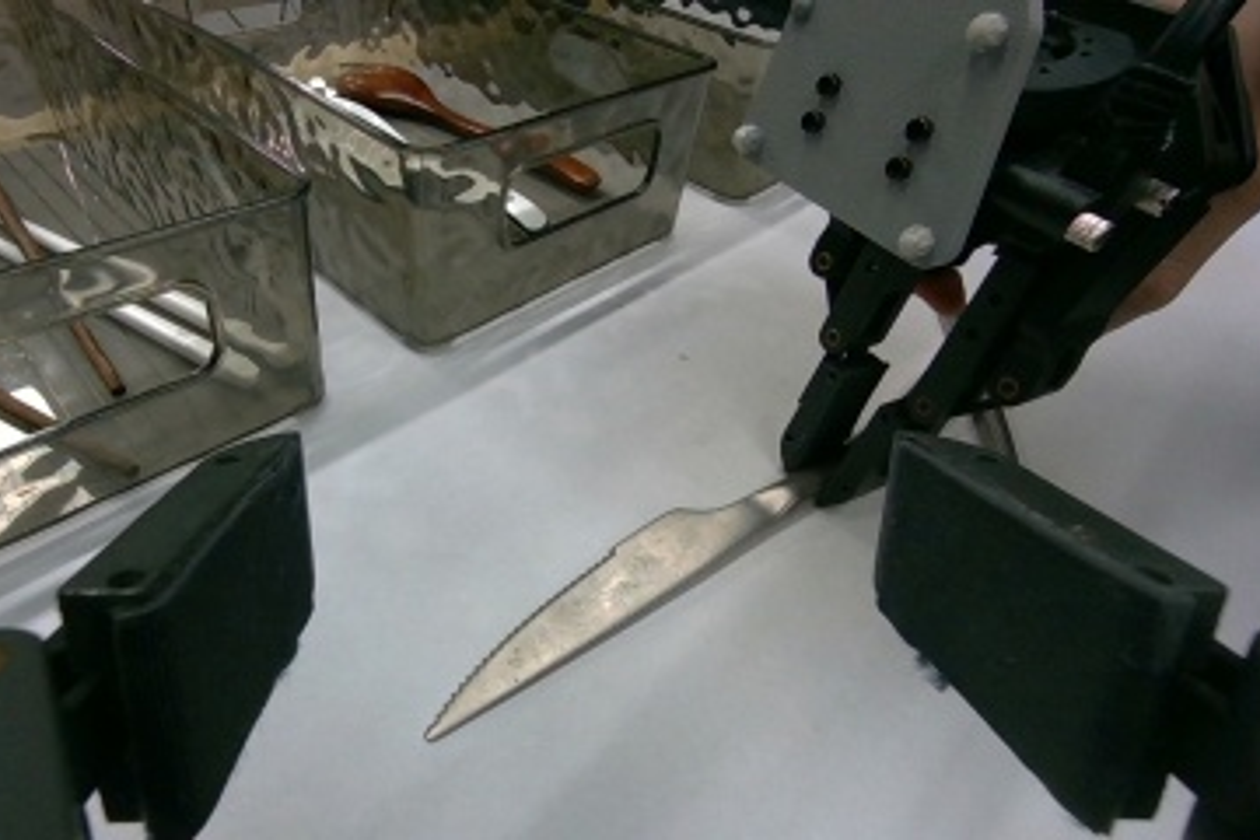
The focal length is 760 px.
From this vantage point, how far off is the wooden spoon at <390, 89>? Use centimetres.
About 41.5 centimetres

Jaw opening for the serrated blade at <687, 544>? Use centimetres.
About 1.8 centimetres

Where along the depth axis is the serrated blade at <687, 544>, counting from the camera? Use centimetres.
About 22.2 centimetres

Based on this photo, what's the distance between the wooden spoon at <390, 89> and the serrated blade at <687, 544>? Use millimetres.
About 316 millimetres

